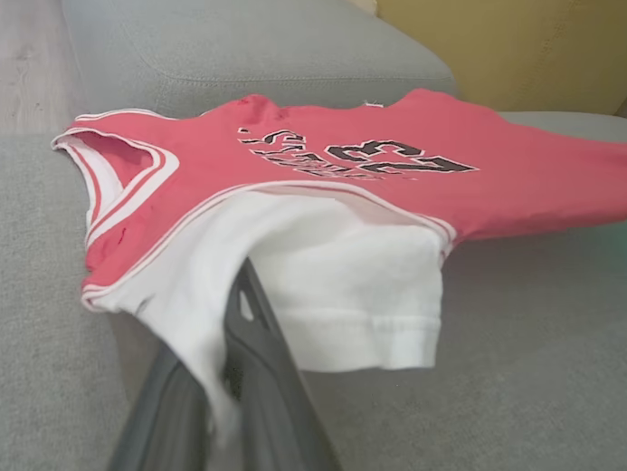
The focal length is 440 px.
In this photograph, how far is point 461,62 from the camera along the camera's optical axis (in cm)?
84.3

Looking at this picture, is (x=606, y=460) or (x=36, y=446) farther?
(x=606, y=460)

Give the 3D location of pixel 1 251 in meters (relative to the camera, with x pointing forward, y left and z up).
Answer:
(0.208, 0.165, -0.009)

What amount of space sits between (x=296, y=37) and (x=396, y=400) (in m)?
0.59

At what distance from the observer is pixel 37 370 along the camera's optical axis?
0.17 meters

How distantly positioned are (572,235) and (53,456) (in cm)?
34.9

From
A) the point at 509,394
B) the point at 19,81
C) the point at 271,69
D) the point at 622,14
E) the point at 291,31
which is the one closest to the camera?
the point at 509,394

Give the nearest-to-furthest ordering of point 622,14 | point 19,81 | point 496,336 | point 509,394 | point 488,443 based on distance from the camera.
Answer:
point 488,443 < point 509,394 < point 496,336 < point 622,14 < point 19,81

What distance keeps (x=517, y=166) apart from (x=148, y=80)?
0.43 m

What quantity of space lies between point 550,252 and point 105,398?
0.29 m

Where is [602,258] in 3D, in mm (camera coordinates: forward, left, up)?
(336, -190, -15)

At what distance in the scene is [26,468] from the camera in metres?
0.14

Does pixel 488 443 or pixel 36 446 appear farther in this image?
pixel 488 443

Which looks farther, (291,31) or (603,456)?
(291,31)

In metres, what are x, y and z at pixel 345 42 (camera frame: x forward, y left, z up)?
(0.700, -0.048, 0.299)

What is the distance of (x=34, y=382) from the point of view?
0.536 feet

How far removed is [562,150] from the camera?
0.36 metres

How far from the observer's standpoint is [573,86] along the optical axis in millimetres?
810

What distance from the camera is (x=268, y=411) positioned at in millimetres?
67

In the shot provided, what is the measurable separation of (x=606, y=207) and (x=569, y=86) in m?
0.64

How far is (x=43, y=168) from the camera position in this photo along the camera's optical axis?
274 mm

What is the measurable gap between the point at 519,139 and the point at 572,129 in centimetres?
24.3

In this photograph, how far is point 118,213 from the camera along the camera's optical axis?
0.22 meters
